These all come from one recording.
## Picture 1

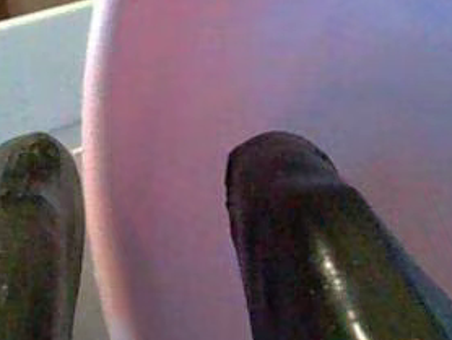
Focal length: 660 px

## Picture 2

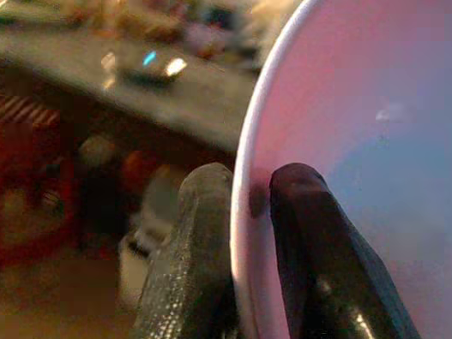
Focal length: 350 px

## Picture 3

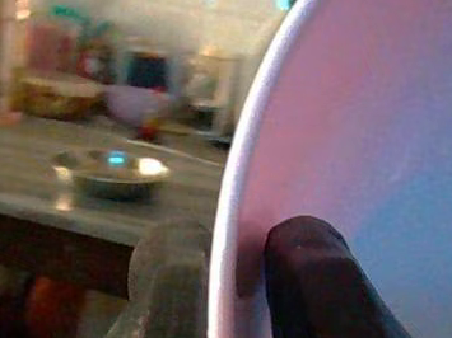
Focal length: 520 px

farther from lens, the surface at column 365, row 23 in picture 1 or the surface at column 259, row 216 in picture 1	The surface at column 365, row 23 in picture 1
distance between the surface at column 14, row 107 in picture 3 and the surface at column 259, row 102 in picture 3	35 inches
